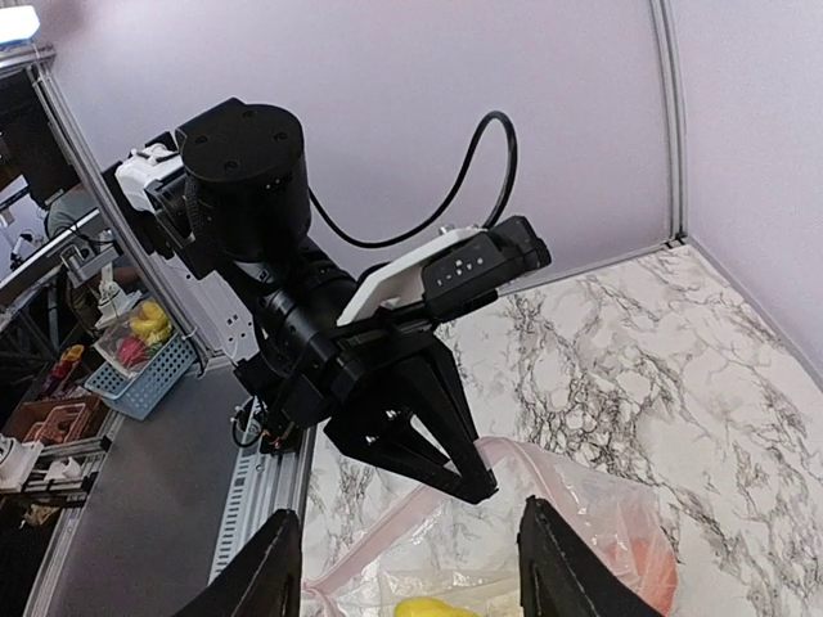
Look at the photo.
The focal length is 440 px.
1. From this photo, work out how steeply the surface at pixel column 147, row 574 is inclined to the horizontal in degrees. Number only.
0
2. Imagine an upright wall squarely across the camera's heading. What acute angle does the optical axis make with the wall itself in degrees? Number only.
55
